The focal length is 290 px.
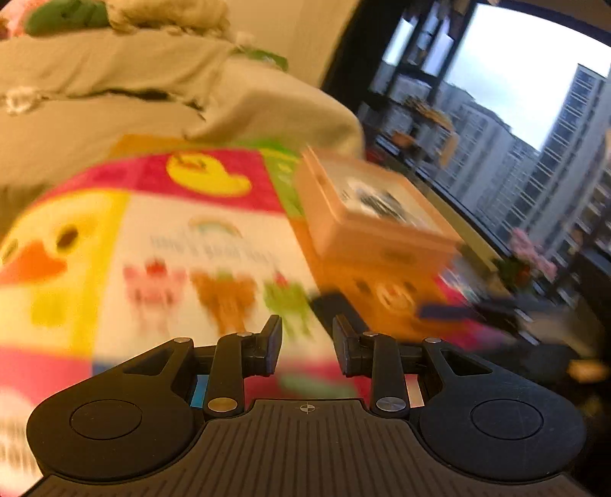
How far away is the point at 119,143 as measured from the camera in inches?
15.01

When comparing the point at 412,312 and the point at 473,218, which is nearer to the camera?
the point at 412,312

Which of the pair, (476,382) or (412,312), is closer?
(476,382)

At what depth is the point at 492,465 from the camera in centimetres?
3.4

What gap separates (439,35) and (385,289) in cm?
300.6

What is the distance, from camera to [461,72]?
2.087 metres

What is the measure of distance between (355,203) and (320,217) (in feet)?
0.259

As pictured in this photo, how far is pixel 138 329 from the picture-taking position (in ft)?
0.562

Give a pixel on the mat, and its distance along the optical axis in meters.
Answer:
[199, 260], 0.246 meters

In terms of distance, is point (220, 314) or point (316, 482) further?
point (220, 314)

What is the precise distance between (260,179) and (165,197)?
16.4cm

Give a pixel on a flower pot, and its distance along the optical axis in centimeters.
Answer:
(531, 260), 133.4 centimeters

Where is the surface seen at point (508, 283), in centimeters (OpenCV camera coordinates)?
(127.9, 19.5, 147.6)

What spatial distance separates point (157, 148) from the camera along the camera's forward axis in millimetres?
392

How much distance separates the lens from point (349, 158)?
1.488ft

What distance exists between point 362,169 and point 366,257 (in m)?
0.209

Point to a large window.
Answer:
(516,95)

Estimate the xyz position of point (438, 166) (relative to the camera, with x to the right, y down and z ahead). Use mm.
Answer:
(1140, -747, 2196)

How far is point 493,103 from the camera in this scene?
1945 millimetres

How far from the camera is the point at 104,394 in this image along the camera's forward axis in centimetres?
5.3
